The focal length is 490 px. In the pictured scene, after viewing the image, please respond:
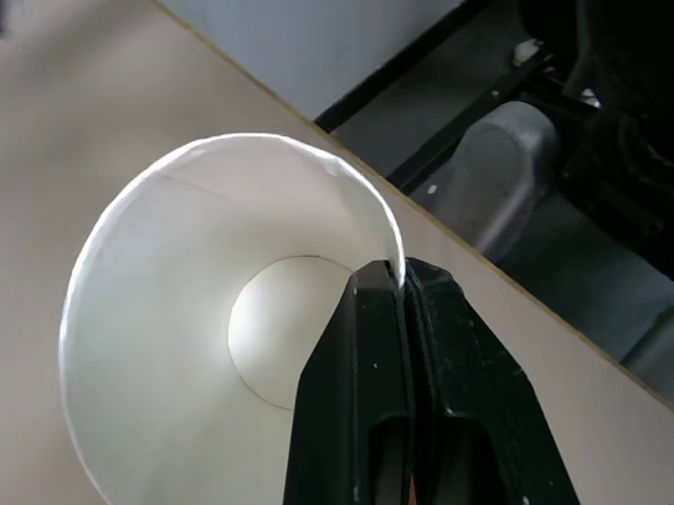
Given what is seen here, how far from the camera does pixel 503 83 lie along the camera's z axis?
1027 millimetres

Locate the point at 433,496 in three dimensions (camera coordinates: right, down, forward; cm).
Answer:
(1.3, 3.3, 6.6)

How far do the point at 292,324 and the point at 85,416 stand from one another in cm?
6.9

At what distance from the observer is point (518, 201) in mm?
440

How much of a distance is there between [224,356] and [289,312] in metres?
0.024

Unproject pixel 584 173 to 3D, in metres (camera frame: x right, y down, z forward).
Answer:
(0.206, -0.066, 0.403)

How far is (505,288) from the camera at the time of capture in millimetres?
276

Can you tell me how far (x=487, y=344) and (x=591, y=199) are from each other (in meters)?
0.400

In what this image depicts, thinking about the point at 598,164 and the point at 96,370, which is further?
the point at 598,164

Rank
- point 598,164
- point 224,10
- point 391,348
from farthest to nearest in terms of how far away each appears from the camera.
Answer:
point 224,10
point 598,164
point 391,348

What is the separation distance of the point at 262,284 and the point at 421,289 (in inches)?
3.41

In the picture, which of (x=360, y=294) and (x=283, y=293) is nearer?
(x=360, y=294)

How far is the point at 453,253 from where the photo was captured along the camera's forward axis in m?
0.287

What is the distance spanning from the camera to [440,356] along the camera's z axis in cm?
6.5

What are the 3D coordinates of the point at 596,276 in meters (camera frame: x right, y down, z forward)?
(0.453, 0.041, 0.846)

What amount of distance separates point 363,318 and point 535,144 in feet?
1.295

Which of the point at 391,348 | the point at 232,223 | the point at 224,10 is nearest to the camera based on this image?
the point at 391,348

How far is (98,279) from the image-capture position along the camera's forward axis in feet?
0.333

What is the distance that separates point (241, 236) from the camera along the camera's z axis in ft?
0.449

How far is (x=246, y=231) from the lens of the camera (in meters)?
0.136

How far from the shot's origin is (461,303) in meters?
0.075

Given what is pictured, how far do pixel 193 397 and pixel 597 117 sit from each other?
376mm
